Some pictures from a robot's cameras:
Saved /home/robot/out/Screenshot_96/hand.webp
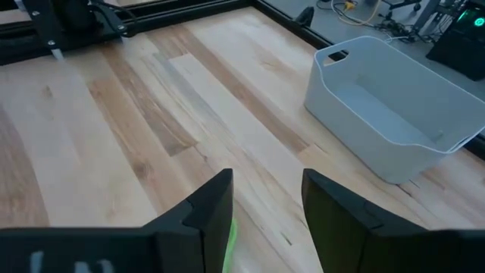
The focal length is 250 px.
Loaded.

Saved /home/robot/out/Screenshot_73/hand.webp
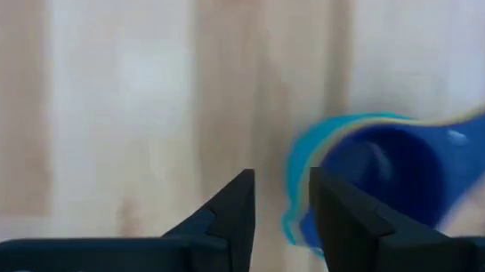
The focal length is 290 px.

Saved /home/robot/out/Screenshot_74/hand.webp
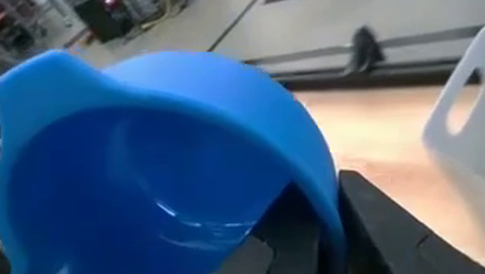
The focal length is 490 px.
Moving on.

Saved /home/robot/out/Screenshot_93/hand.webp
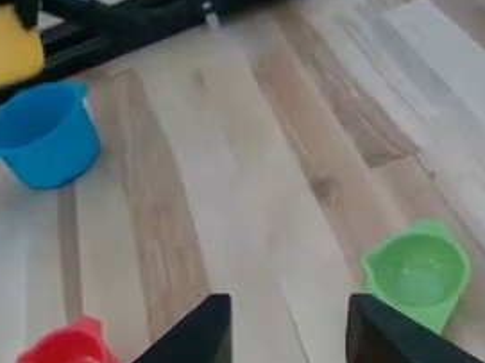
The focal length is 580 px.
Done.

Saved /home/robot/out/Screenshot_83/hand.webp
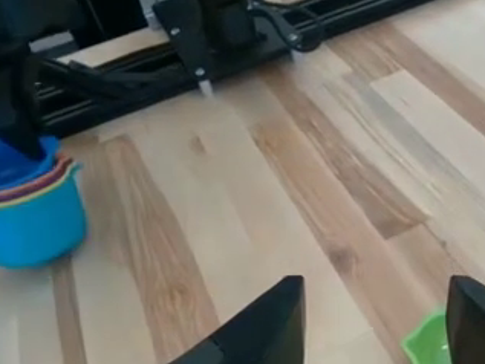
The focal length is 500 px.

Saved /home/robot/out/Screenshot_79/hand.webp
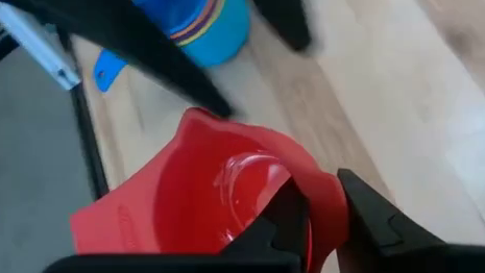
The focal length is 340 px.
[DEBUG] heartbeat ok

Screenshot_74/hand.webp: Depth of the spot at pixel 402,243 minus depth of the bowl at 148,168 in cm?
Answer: -6.0cm
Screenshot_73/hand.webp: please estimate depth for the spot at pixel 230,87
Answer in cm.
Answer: 19.7cm
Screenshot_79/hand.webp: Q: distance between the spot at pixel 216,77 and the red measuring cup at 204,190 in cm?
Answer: 20.2cm
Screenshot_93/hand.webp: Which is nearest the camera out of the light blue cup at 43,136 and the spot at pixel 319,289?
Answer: The spot at pixel 319,289
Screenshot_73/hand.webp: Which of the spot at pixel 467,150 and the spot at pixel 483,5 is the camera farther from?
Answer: The spot at pixel 483,5
